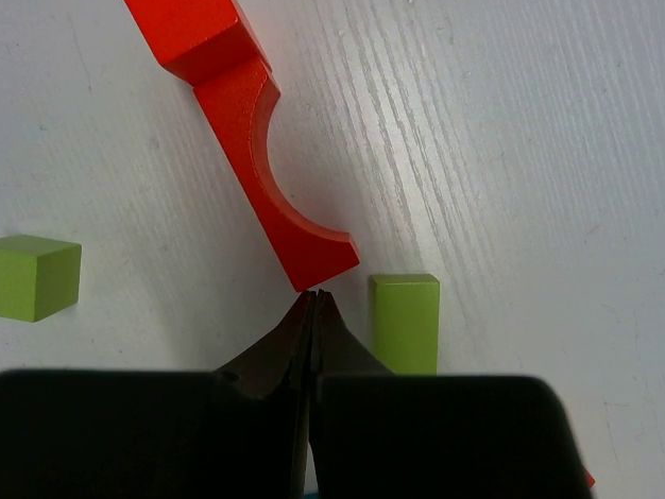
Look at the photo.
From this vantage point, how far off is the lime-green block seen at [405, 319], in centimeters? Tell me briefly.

15.7 centimetres, roughly.

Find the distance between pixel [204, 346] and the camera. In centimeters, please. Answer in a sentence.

I'd say 17.4 centimetres.

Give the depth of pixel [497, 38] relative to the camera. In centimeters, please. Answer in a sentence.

The camera is 15.1 centimetres from pixel [497, 38].

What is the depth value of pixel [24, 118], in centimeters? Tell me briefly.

Around 16.0 centimetres.

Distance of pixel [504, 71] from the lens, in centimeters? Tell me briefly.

15.3 centimetres, roughly.

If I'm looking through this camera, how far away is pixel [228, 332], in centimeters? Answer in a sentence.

Its depth is about 17.2 centimetres.

